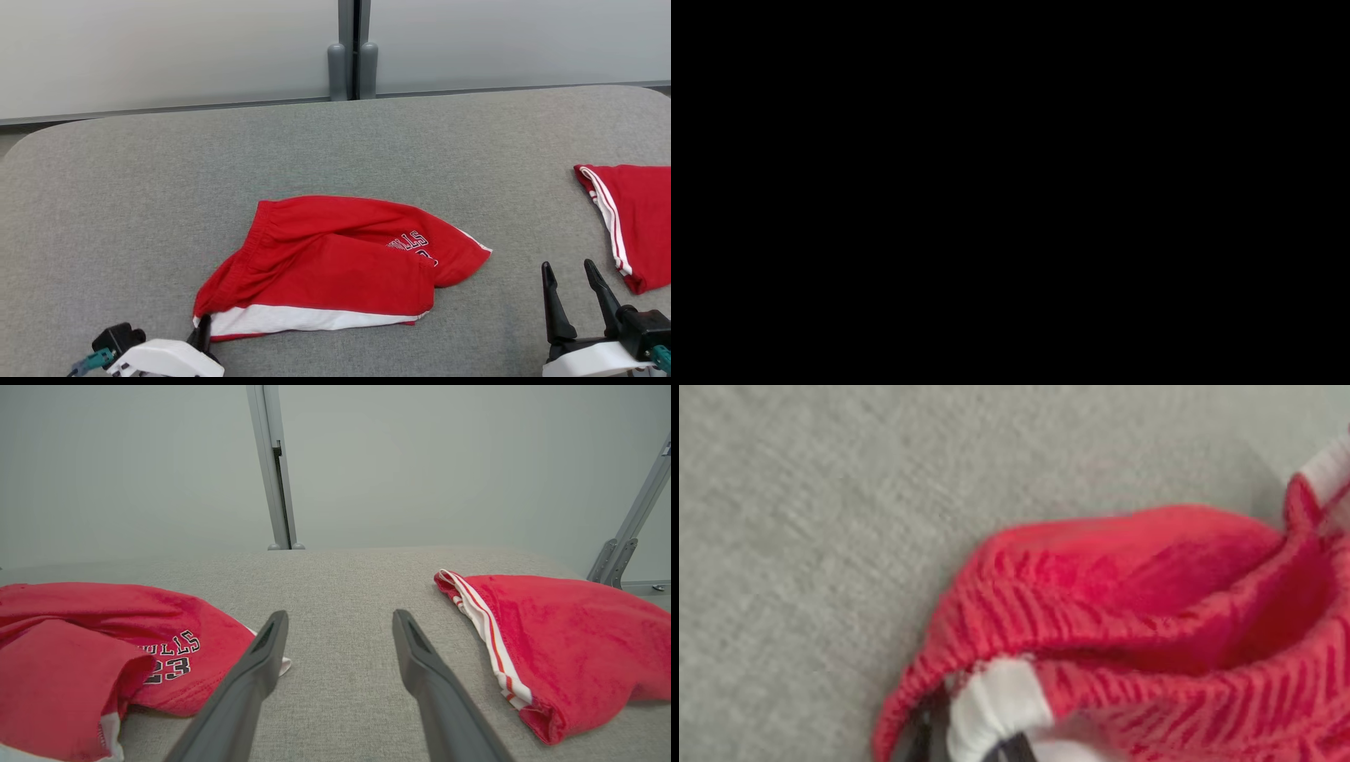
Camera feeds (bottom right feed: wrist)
From where the picture was taken, the spot at pixel (791, 581) is about 4 inches away.
Of the spot at pixel (1044, 538) and the spot at pixel (849, 630), nearest the camera position is the spot at pixel (849, 630).
The z-distance from the camera to the spot at pixel (917, 658) is 4 inches.
In camera coordinates, the spot at pixel (774, 499) has a depth of 4 inches.
The spot at pixel (690, 392) has a depth from the camera of 4 inches.
Seen from the camera, the spot at pixel (1026, 455) lies at a depth of 5 inches.
